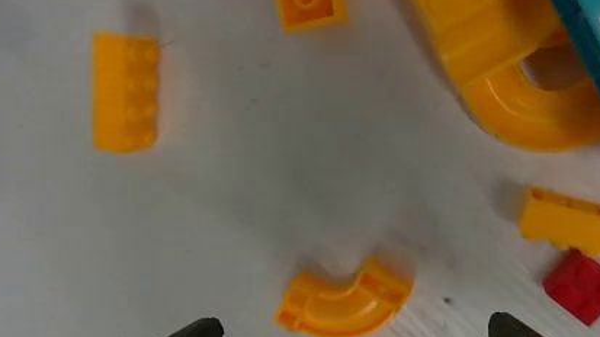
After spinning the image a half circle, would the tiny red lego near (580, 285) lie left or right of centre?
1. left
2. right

1.

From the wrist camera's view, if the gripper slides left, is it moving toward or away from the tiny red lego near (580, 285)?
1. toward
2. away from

2.

